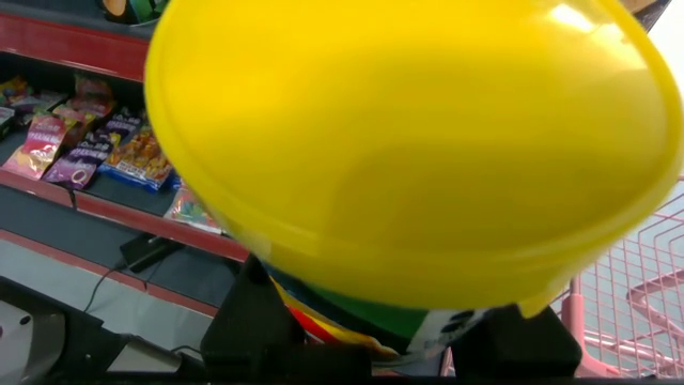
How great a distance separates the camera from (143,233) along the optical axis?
1.102m

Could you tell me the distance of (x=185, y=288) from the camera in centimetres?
105.1

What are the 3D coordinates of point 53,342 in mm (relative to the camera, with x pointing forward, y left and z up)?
(296, 241, -126)

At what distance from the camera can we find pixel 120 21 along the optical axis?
34.4 centimetres

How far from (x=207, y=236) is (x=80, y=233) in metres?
0.725

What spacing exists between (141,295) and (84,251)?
0.234 metres

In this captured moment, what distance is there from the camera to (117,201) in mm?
738

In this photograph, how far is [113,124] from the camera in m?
0.853

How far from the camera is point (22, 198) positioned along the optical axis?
1.217 meters

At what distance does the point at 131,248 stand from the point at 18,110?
46.1 centimetres

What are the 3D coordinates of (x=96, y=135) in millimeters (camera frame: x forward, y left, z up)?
(837, 582, 137)

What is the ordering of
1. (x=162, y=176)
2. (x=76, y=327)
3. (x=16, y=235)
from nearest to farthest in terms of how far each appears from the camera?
(x=76, y=327) → (x=162, y=176) → (x=16, y=235)

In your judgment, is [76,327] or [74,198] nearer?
[76,327]

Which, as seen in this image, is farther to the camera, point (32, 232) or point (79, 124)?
point (32, 232)

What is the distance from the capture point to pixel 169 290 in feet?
3.458

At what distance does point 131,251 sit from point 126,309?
0.570 ft

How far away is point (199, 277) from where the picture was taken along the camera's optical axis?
1.068 metres
